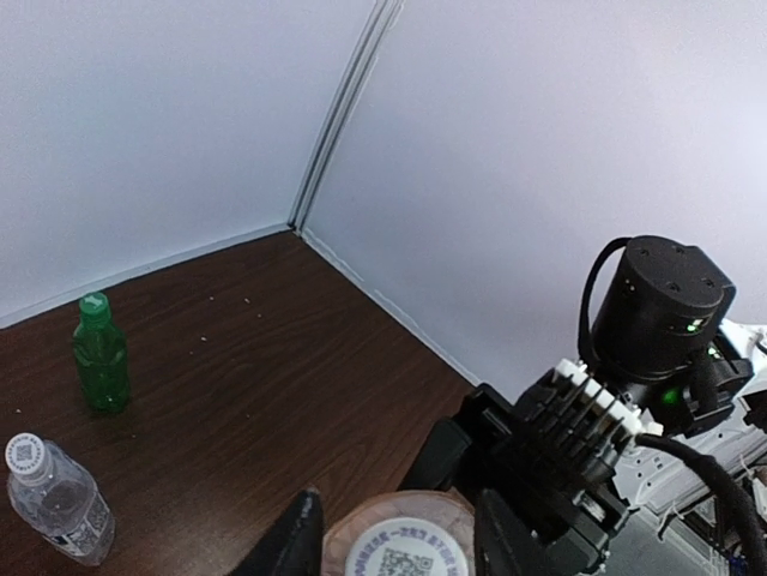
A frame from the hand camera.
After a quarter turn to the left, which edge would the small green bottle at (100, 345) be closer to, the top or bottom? bottom
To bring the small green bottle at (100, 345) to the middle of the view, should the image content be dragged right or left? right
